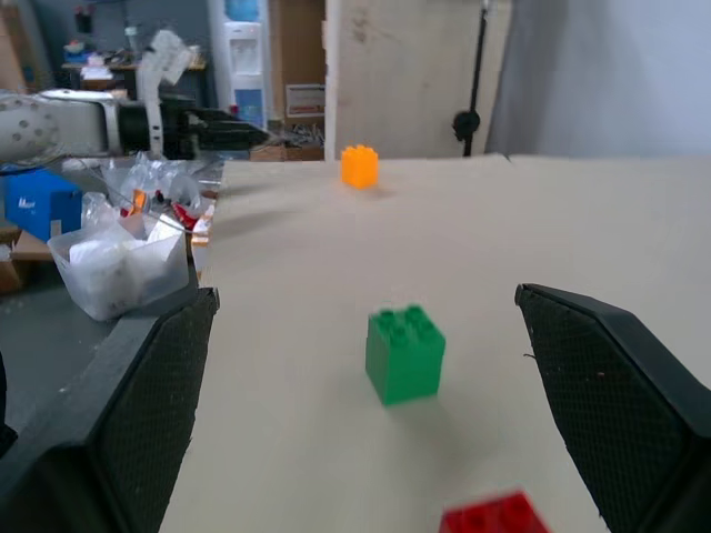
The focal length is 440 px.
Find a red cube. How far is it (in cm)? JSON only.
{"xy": [494, 515], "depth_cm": 14.8}
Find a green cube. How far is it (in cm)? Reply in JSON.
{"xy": [406, 353], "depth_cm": 22.9}
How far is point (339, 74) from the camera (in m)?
1.019
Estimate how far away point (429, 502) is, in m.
0.194
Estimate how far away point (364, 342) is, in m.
0.291
